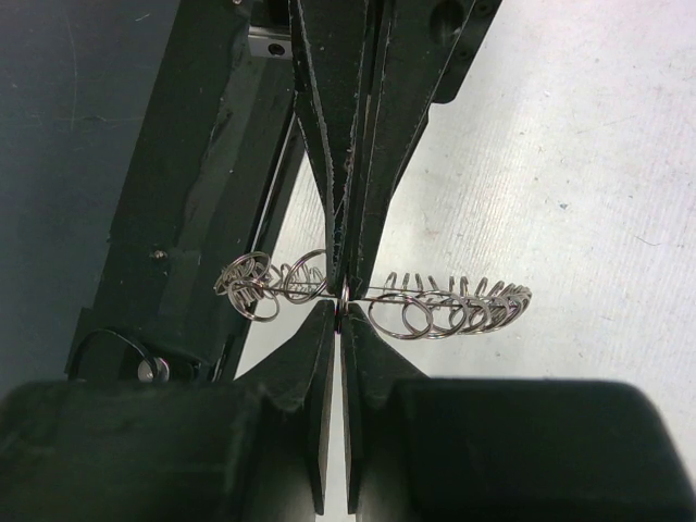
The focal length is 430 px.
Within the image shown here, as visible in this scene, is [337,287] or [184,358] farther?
[184,358]

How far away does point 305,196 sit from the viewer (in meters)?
0.378

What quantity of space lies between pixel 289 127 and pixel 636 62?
0.960 feet

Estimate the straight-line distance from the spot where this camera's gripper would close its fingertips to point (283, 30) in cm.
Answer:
10.2

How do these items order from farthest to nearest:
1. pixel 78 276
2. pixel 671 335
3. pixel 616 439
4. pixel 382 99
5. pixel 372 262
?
1. pixel 78 276
2. pixel 671 335
3. pixel 372 262
4. pixel 382 99
5. pixel 616 439

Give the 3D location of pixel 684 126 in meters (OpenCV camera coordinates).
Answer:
(0.270, -0.106, 0.337)

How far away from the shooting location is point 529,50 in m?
0.356

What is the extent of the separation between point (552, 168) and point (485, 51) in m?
0.114

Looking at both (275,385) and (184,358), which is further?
(184,358)

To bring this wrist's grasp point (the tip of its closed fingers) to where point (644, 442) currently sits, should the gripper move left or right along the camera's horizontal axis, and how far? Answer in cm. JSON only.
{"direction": "right", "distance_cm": 2.5}

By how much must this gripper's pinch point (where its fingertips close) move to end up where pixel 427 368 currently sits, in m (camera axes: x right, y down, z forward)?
(0.071, 0.071, 0.207)

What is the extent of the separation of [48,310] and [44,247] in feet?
0.200

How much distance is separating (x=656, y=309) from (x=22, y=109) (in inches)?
23.65

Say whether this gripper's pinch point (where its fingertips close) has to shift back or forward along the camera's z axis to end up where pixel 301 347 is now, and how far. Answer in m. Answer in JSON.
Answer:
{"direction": "back", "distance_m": 0.049}

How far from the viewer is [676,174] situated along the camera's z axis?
336 millimetres

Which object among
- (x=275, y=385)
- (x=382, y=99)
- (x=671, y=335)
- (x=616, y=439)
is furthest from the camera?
(x=671, y=335)

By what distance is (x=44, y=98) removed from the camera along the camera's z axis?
415mm

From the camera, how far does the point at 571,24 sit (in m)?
0.352

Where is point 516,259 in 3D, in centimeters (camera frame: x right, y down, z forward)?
(14.0, 0.0, 35.0)

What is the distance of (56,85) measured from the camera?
1.358 ft

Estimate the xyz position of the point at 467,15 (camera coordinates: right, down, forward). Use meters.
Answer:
(0.028, -0.057, 0.099)

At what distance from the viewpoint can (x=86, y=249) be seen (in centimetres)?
40.2

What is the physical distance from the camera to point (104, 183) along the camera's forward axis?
0.402 m

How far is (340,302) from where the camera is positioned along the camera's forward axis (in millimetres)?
139

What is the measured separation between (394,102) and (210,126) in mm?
322

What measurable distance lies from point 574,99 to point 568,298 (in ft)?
0.537
